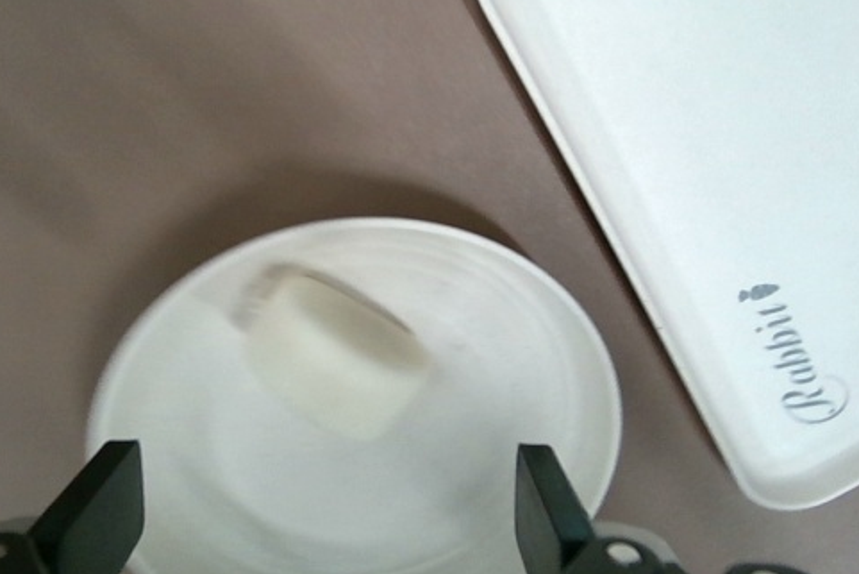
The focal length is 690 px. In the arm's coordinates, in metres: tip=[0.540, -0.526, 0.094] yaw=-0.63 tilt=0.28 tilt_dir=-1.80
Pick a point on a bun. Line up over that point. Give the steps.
Bun: at (331, 354)
Going straight down, the gripper lands at: (313, 312)
Gap right in the image ≈ 0.005 m
Gap up in the image ≈ -0.017 m
Image right, in the arm's axes = (cos(yaw), sin(yaw)) = (cos(-0.63), sin(-0.63)) = (0.808, -0.589)
Image up, in the arm's axes = (-sin(yaw), cos(yaw)) = (0.589, 0.808)
Move = gap right * image right + gap up * image up = 0.005 * (0.808, -0.589) + (-0.017) * (0.589, 0.808) = (-0.006, -0.017) m
New position = tip + move = (0.540, -0.526) + (-0.006, -0.017) = (0.534, -0.543) m
Distance to move = sqrt((-0.006)^2 + (-0.017)^2) = 0.018 m
Lined up before moving (within 0.02 m)? 0.018 < 0.02, so yes
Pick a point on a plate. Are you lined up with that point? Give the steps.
Plate: at (509, 401)
Going straight down, the gripper lands at: (313, 312)
Gap right in the image ≈ 0.076 m
Gap up in the image ≈ -0.048 m
Image right, in the arm's axes = (cos(yaw), sin(yaw)) = (cos(-0.63), sin(-0.63)) = (0.808, -0.589)
Image up, in the arm's axes = (-sin(yaw), cos(yaw)) = (0.589, 0.808)
Move = gap right * image right + gap up * image up = 0.076 * (0.808, -0.589) + (-0.048) * (0.589, 0.808) = (0.033, -0.084) m
New position = tip + move = (0.540, -0.526) + (0.033, -0.084) = (0.573, -0.610) m
Distance to move = sqrt(0.033^2 + (-0.084)^2) = 0.090 m
Lined up (within 0.02 m)? 0.090 >= 0.02, so no
